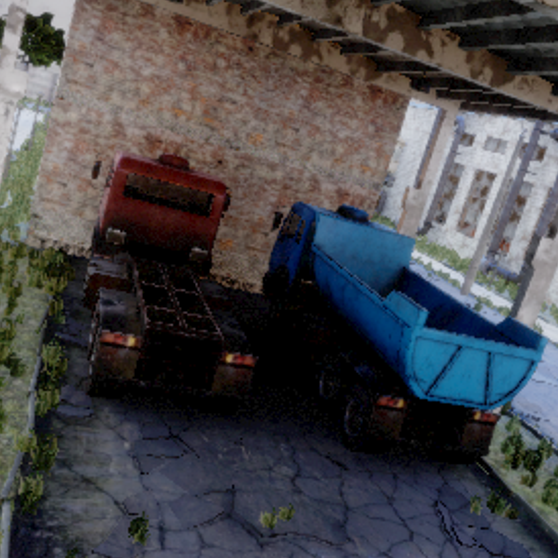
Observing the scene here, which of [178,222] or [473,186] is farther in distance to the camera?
[473,186]

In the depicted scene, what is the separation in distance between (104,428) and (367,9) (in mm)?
9114

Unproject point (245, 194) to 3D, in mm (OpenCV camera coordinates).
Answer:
(-1031, -2713, 21004)

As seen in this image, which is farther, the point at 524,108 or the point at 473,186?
the point at 473,186

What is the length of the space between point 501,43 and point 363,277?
691 cm

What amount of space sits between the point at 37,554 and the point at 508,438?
10664 millimetres

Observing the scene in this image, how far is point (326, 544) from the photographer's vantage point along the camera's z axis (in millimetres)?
9490

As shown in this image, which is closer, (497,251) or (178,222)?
(178,222)

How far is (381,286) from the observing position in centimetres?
1708

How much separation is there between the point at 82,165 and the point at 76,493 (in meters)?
12.6

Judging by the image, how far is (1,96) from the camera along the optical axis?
58.1ft

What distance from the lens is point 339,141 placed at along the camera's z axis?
21295 millimetres

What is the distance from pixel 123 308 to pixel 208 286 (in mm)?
3446

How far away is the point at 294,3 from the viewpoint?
12.2 m

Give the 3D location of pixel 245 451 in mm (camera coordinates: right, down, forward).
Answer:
(-562, 3015, 11436)

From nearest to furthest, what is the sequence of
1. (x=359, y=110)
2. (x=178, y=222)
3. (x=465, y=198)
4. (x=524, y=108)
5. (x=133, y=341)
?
(x=133, y=341) → (x=178, y=222) → (x=524, y=108) → (x=359, y=110) → (x=465, y=198)

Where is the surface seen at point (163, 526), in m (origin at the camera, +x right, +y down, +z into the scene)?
(-1.54, 3.35, 8.87)

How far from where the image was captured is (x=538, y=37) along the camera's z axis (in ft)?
35.5

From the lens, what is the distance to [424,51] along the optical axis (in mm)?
13102

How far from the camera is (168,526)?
29.2ft

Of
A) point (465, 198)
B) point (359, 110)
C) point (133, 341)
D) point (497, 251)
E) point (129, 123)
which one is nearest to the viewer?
point (133, 341)

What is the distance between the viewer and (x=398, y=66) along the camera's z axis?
1865 centimetres

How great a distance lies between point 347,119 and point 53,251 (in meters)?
9.97
